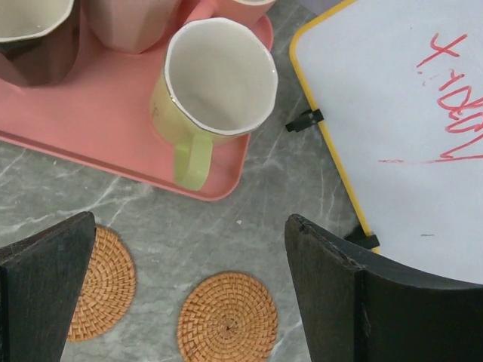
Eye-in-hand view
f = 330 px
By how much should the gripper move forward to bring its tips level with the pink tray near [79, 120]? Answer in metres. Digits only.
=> 0.151
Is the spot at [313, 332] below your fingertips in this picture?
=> yes
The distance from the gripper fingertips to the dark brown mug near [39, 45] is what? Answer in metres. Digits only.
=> 0.147
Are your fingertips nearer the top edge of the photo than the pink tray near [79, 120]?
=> no
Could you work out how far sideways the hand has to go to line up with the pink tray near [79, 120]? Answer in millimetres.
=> left 107
